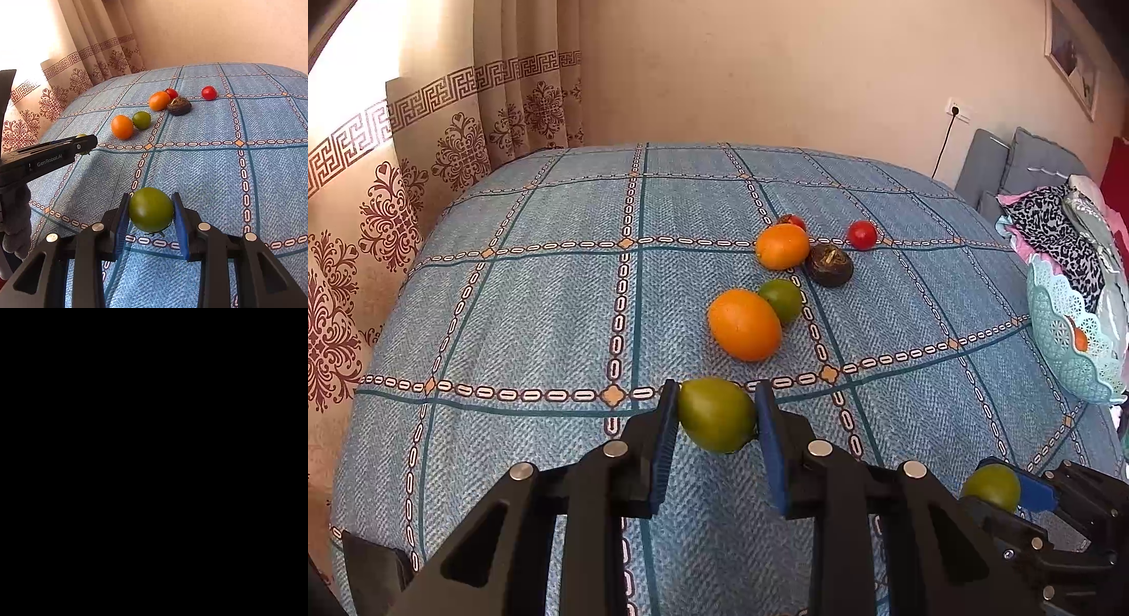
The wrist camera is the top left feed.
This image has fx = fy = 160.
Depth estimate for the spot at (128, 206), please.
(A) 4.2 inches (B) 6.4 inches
(A) 4.2 inches
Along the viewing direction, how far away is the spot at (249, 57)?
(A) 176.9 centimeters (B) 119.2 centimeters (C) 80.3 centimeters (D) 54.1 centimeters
(C) 80.3 centimeters
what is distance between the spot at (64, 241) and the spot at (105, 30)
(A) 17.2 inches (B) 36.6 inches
(B) 36.6 inches
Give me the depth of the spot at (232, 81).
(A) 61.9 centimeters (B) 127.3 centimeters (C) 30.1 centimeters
(C) 30.1 centimeters
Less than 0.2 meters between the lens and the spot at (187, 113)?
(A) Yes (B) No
(B) No
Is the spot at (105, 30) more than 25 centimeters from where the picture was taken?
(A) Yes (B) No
(A) Yes
